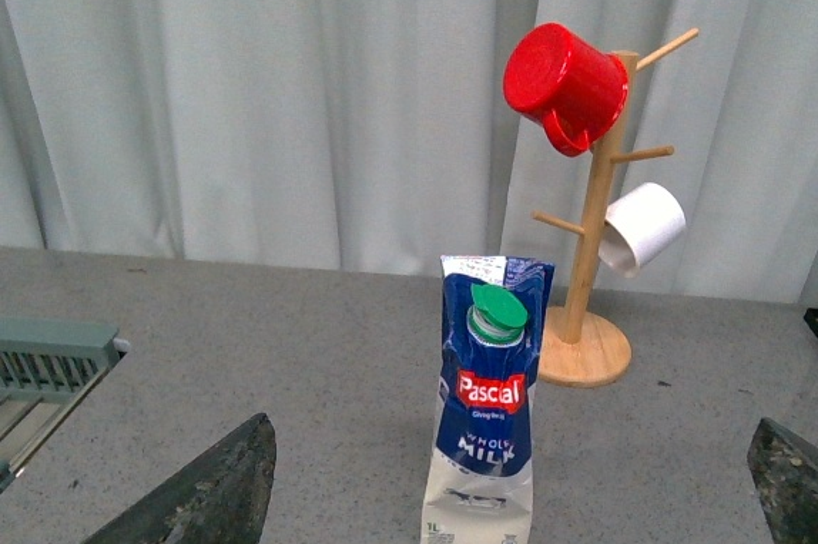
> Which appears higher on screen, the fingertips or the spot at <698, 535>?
the fingertips
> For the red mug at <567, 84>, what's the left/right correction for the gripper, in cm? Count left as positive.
-7.0
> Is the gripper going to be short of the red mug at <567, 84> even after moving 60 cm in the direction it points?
no
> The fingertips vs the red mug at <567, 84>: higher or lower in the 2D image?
lower
